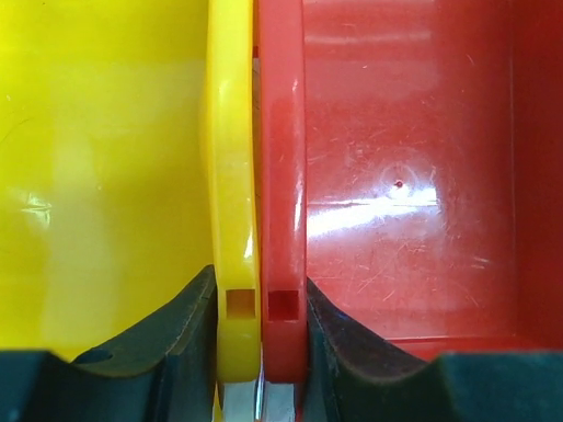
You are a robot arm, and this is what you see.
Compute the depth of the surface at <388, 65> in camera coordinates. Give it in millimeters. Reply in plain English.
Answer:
The surface at <388, 65> lies at roughly 184 millimeters from the camera.
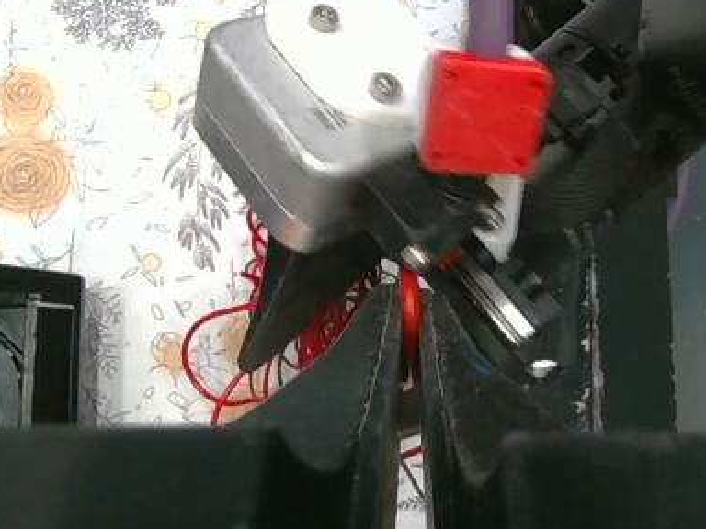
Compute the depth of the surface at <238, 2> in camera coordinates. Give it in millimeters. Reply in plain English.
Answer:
The surface at <238, 2> lies at roughly 413 millimeters from the camera.
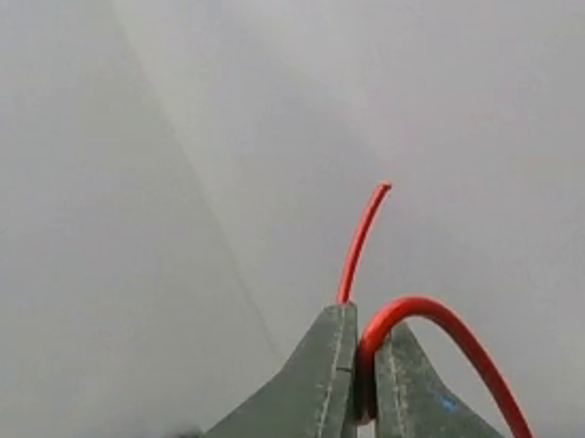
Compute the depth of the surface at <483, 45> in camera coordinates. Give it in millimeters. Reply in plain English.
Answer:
The surface at <483, 45> lies at roughly 701 millimeters from the camera.
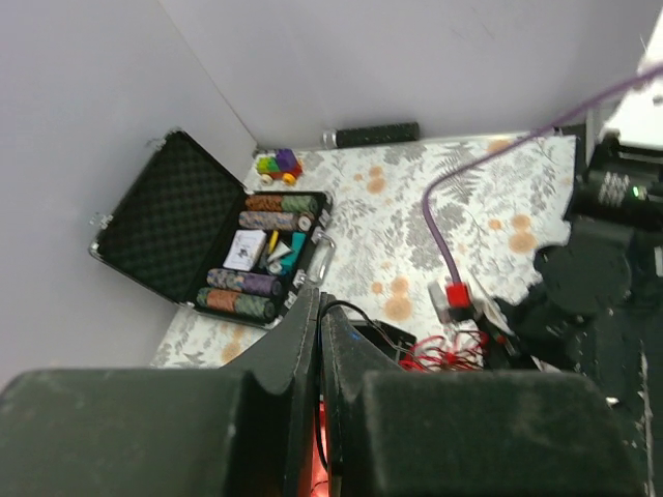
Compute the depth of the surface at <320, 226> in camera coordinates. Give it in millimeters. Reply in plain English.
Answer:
The surface at <320, 226> lies at roughly 788 millimeters from the camera.
